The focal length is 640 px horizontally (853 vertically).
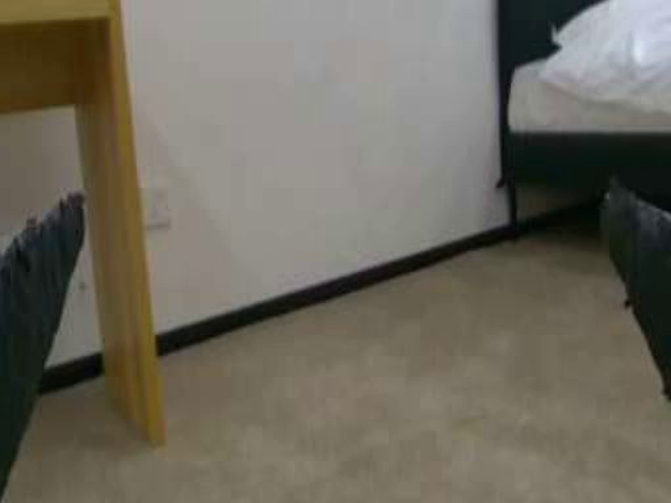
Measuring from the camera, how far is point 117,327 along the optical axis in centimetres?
146.5

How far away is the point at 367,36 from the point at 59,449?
1.351 meters

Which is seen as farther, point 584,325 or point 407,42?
point 407,42

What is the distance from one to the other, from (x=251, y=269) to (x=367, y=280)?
447 mm

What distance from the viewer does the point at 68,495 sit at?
121.0 cm

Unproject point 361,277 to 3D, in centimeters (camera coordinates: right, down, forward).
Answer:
(8.9, 6.5, 219.9)

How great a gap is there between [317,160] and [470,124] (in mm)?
689

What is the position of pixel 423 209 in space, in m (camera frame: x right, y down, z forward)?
(0.317, -0.117, 2.323)

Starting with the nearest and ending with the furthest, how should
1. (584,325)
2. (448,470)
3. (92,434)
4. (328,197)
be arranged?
(448,470)
(92,434)
(584,325)
(328,197)

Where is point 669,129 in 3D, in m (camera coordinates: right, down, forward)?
(1.032, -0.287, 2.020)

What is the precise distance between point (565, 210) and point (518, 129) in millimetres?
469

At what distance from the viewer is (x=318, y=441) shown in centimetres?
131.5

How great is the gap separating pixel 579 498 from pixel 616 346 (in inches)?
23.93

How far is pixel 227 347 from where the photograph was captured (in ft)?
6.031

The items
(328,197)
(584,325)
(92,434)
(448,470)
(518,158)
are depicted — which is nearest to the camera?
(448,470)

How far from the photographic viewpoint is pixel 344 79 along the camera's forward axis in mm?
2086

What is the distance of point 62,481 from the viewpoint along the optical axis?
125.8cm

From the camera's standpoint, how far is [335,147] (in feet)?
6.852

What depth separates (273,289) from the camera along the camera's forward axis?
200.5 cm

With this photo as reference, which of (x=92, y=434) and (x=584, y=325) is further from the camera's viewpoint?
(x=584, y=325)

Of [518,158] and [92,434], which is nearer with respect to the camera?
[92,434]

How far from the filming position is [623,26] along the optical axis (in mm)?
2212

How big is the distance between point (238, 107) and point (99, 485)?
0.950 m
